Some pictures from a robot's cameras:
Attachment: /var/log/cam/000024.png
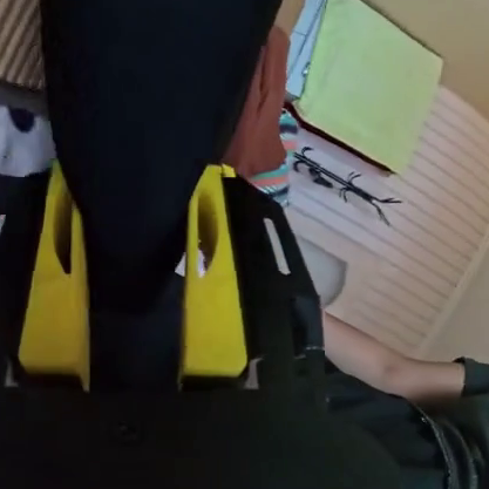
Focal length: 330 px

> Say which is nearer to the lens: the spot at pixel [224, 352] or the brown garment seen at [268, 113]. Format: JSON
{"answer": "spot at pixel [224, 352]"}
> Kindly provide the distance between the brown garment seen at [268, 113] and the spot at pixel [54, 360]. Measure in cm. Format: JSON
{"answer_cm": 68.9}
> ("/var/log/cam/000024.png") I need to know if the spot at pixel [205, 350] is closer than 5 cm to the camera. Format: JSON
{"answer": false}
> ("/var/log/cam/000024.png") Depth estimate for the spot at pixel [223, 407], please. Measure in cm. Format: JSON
{"answer_cm": 5.8}
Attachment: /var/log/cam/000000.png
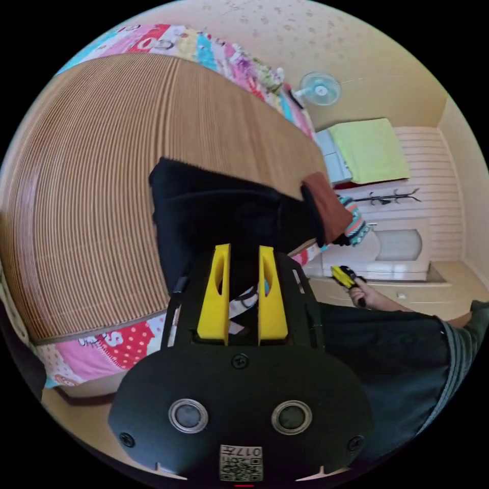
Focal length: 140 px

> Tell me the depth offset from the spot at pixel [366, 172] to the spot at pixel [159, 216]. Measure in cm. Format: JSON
{"answer_cm": -102.8}
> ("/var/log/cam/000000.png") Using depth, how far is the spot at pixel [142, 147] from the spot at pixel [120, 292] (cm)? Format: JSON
{"answer_cm": 25.8}
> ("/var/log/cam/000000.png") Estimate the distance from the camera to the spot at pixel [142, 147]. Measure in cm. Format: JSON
{"answer_cm": 18.7}
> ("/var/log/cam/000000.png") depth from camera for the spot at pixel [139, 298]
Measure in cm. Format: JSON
{"answer_cm": 18.9}
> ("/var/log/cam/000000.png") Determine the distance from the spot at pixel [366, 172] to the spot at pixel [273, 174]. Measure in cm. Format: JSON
{"answer_cm": 170.3}
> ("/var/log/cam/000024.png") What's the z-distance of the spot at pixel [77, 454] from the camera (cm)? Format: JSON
{"answer_cm": 4.6}
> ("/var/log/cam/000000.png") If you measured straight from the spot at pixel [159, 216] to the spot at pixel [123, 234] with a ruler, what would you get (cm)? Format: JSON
{"answer_cm": 6.7}
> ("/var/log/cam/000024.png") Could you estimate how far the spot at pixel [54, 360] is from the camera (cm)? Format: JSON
{"answer_cm": 6.1}
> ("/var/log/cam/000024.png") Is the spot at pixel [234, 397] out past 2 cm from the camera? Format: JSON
{"answer": true}
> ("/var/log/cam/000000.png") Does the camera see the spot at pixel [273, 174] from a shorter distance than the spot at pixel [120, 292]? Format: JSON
{"answer": false}
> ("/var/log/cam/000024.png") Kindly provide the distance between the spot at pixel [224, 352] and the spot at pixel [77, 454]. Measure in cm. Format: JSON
{"answer_cm": 3.7}
